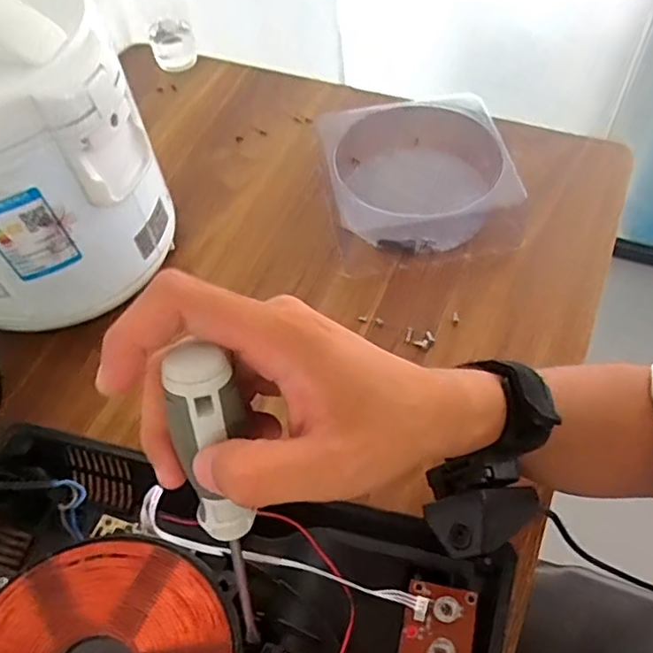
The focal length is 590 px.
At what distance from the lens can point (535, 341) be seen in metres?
0.503

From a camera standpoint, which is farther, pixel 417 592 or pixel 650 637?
pixel 650 637

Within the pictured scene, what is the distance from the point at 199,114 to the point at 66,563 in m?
0.517

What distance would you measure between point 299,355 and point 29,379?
1.242ft

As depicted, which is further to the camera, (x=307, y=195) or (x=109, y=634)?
(x=307, y=195)

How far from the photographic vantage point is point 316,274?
56.1 cm

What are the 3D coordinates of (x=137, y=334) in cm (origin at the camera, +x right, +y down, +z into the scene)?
(-6.0, 0.4, 19.6)

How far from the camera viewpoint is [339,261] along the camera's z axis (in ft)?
1.818

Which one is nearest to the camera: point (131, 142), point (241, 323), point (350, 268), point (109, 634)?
point (241, 323)

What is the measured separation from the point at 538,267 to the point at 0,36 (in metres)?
0.436

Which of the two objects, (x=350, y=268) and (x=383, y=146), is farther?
(x=383, y=146)

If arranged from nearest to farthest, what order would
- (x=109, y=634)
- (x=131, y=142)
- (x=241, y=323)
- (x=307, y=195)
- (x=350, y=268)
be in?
(x=241, y=323)
(x=109, y=634)
(x=131, y=142)
(x=350, y=268)
(x=307, y=195)

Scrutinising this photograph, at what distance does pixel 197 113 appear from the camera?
0.707 meters

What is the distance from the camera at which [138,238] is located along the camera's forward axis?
49.6 centimetres

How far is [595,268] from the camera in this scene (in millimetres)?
546

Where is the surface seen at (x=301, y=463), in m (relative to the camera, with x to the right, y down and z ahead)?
(-0.008, 0.046, 0.194)

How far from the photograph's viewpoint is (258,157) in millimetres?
658

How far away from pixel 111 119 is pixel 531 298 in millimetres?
361

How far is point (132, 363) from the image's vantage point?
19.8 cm

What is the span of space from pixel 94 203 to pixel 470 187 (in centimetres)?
35.8

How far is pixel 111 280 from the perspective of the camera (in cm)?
49.0

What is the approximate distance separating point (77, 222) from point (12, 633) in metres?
0.271

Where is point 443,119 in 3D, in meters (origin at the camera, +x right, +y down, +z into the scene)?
(0.118, -0.202, 0.617)
